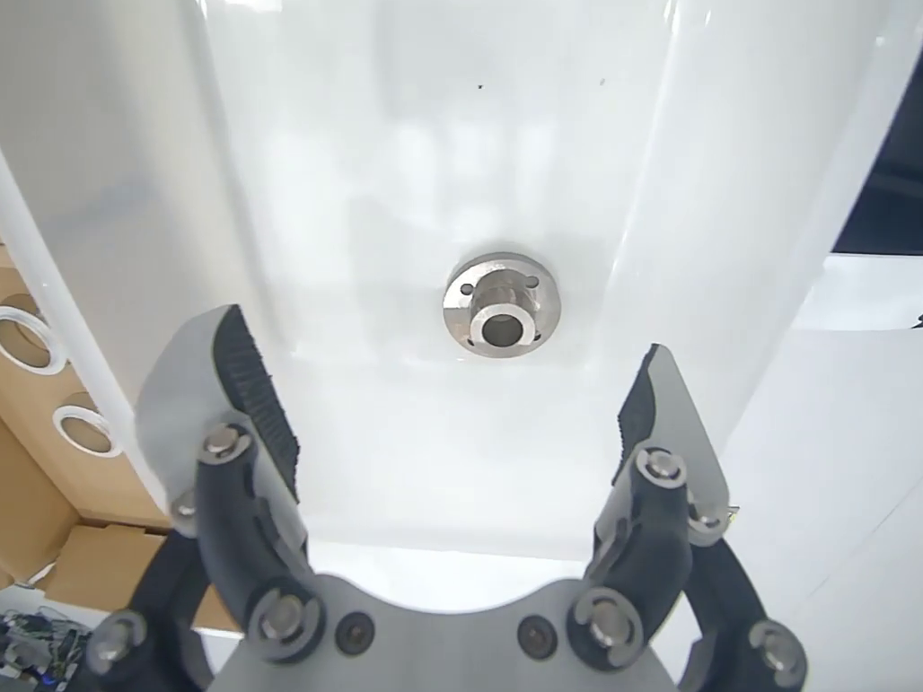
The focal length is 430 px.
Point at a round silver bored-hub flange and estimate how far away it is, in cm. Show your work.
Position in the image: (501, 301)
Opposite edges: (443, 310), (558, 300)
Span in pixels = sqrt((558 - 443)**2 + (310 - 300)**2) = 115 px
Actual span ~ 5.4 cm
Depth = focal length * actual span / span in pixels = 430 * 5.4 / 115 = 20.2 cm
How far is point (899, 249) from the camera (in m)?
0.50
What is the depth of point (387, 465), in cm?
28.9
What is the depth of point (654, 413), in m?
0.10
